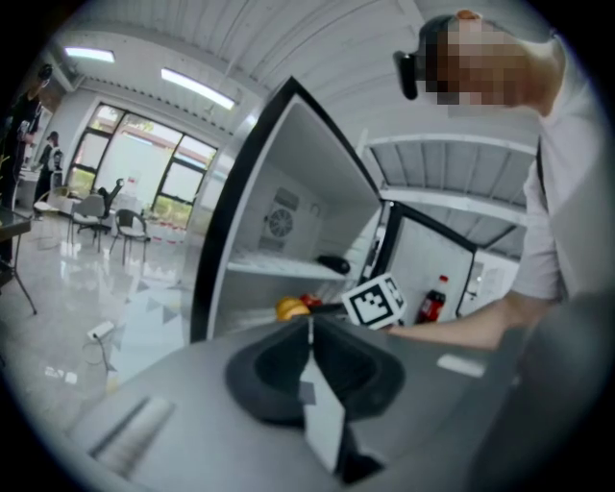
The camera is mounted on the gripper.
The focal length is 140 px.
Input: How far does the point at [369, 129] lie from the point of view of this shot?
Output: 152.3 centimetres
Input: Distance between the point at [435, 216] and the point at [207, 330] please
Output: 99.7 centimetres
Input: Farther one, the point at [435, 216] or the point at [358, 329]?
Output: the point at [435, 216]
